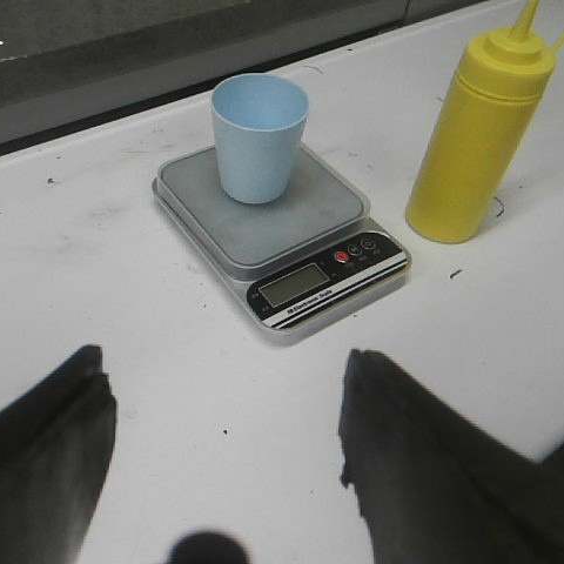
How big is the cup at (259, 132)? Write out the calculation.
Real size ≈ 10.0 cm
Edge pixels: (259, 74), (259, 202)
Size in the image = 202 − 74 = 128 px
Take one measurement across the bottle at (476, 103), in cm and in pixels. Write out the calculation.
Real size ≈ 6.1 cm
Edge pixels: (448, 90), (525, 127)
Size in the image = √((525 − 448)² + (127 − 90)²) = 85 px
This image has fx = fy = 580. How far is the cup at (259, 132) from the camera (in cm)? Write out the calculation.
Distance = focal length × real size ÷ size in the image = 580 × 10.0 ÷ 128 = 45.3 cm
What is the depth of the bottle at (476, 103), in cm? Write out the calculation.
Distance = focal length × real size ÷ size in the image = 580 × 6.1 ÷ 85 = 41.6 cm
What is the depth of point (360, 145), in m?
0.602
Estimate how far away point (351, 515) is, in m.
0.349
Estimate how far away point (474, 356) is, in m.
0.430
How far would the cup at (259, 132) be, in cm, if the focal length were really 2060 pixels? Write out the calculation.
Distance = focal length × real size ÷ size in the image = 2060 × 10.0 ÷ 128 = 160.9 cm
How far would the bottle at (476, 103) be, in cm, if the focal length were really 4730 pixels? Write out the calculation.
Distance = focal length × real size ÷ size in the image = 4730 × 6.1 ÷ 85 = 339.4 cm
